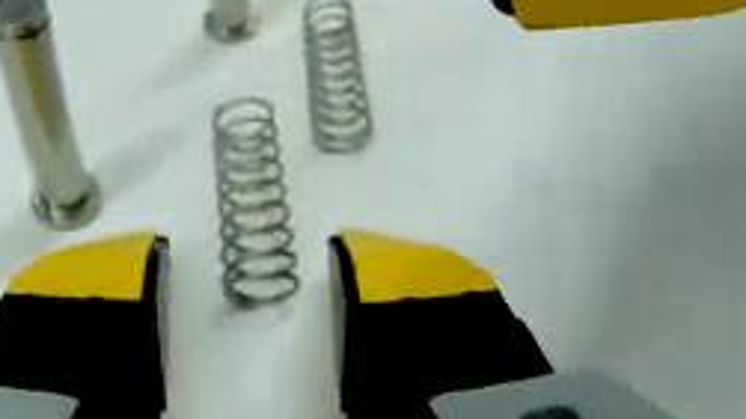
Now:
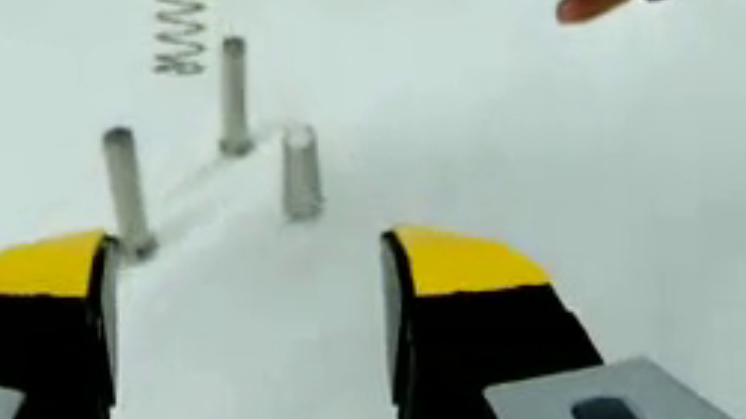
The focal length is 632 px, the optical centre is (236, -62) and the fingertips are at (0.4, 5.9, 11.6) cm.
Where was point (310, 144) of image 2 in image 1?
[345, 24]
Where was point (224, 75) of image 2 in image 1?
out of view
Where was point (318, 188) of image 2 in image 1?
[362, 97]
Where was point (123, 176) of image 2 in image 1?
[34, 72]
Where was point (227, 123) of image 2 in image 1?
out of view
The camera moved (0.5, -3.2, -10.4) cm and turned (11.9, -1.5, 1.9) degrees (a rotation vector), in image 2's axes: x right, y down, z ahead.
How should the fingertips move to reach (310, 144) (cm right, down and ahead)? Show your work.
Match in image 1: (345, 24)
Lens distortion: small
Without the rotation = (345, 24) rotated by (-11.9, 1.5, -1.9) degrees = (373, 160)
Disparity in x = 373 - 310 = 63 px
Pixels from centre = 373 - 236 = 137 px
Depth = (focal length * move right - pixels from centre * move ahead) / disparity = (632 * 0.5 - 137 * (-10.4)) / 63 = (316 - (-1424.8)) / 63 = 1740.8 / 63 = 27.6 cm
Right of the camera ≈ 3.4 cm
Down from the camera ≈ 9.4 cm
From the fingertips = (right, down, depth) - fingertips = (3.4, 9.4, 27.6) - (0.4, 5.9, 11.6) = (3.0, 3.5, 16.0) cm
Would closing now pinch that exact spot? no
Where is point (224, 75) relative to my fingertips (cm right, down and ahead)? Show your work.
Match in image 1: out of view, so can't triangulate
Depth ≈ 27.5 cm
Right of the camera = (x - centre x) * depth / focal length = (224 - 236) * 27.5 / 632 = -0.5 cm
Down from the camera = (y - centre y) * depth / focal length = (75 - (-62)) * 27.5 / 632 = 6.0 cm
From the fingertips = (right, down, depth) - fingertips = (-0.5, 6.0, 27.5) - (0.4, 5.9, 11.6) = (-0.9, 0.1, 15.9) cm
Would closing now pinch that exact spot? no
